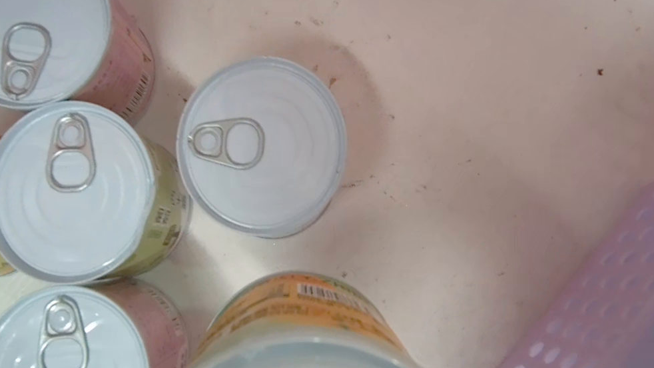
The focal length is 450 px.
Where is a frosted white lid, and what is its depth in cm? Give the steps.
Pixel: (263, 99)
Edge pixels: (238, 228), (286, 60)
Span in the image = sqrt((286 - 238)**2 + (228 - 60)**2) = 175 px
Actual span ~ 7.3 cm
Depth = focal length * actual span / span in the image = 450 * 7.3 / 175 = 18.8 cm
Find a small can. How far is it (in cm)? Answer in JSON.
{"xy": [45, 39], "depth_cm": 20.2}
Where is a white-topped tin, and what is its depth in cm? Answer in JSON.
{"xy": [85, 202], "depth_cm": 19.5}
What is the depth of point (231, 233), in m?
0.254
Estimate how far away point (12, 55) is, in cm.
20.2
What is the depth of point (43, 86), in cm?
20.0
